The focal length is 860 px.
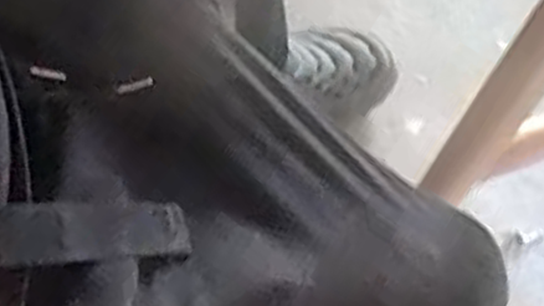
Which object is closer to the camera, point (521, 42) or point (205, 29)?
point (205, 29)

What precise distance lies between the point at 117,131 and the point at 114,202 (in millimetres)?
44

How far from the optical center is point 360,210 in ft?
1.723

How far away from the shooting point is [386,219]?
535 mm

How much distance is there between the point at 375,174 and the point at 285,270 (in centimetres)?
9.4

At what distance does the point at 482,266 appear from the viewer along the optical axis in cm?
55.8

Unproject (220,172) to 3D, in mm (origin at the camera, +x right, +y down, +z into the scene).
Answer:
(-29, 11, 500)

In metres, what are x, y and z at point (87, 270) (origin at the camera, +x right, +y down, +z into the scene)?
(-0.092, 0.058, 0.442)

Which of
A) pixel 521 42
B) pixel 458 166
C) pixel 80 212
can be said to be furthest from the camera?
pixel 458 166

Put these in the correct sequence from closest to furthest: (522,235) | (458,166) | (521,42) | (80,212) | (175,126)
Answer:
(80,212) < (175,126) < (521,42) < (458,166) < (522,235)

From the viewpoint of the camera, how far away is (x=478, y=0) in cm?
94.9

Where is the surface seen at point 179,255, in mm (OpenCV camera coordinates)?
(-49, 55, 473)

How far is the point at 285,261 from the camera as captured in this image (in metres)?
0.496

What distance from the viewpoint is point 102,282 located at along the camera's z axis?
1.457ft

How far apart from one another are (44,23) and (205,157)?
0.388ft

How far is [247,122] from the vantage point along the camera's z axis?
514mm

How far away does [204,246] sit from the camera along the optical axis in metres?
0.487

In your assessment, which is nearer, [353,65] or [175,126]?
[175,126]

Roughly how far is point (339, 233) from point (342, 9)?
508 millimetres

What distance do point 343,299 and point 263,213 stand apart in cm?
6.6

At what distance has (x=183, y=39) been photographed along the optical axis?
0.508 meters

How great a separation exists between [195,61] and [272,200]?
0.094 metres

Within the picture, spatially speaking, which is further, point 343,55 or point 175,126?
point 343,55
